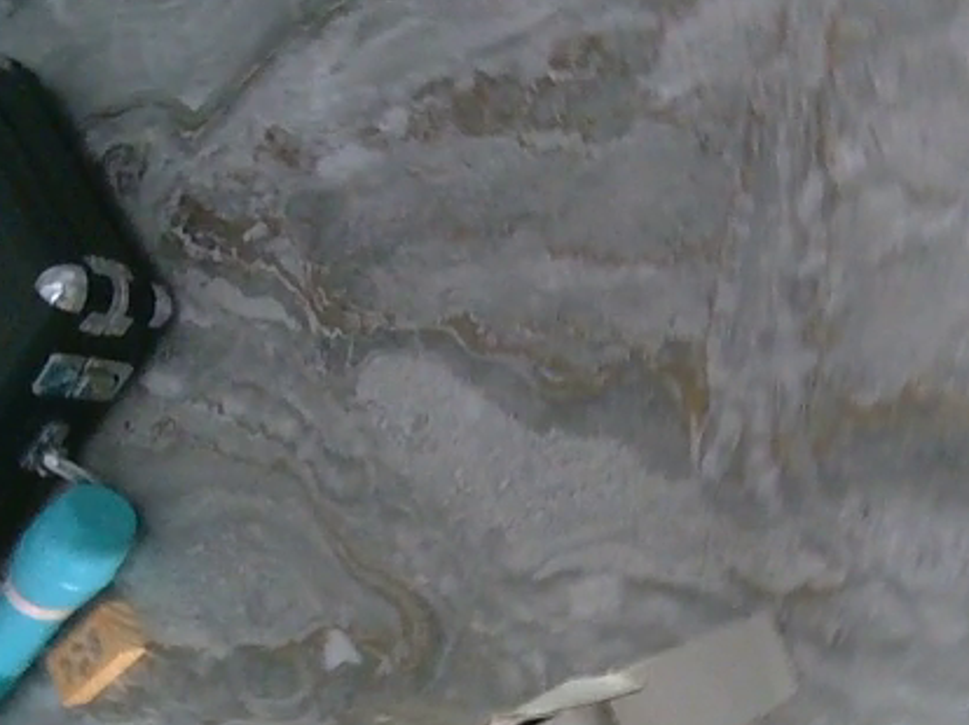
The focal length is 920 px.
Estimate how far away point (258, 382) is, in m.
0.434
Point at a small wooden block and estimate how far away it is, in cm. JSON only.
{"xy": [99, 648], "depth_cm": 46.6}
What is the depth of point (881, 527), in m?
0.296
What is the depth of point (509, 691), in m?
0.363
